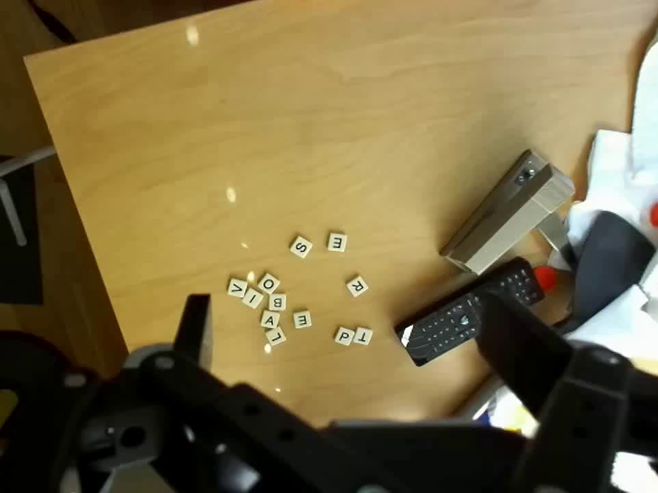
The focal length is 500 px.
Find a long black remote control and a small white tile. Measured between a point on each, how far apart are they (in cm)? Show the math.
Long black remote control: pixel (441, 326), depth ≈ 55.2 cm
Small white tile: pixel (344, 336), depth ≈ 58.0 cm
Offset across the image ≈ 10.3 cm
Depth offset = 58.0 − 55.2 = 2.8 cm
Distance = √(offset across the image² + depth offset²) = √(10.3² + 2.8²) = 10.7 cm
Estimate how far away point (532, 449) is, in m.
0.08
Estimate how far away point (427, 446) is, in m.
0.09
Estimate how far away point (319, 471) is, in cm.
7.4
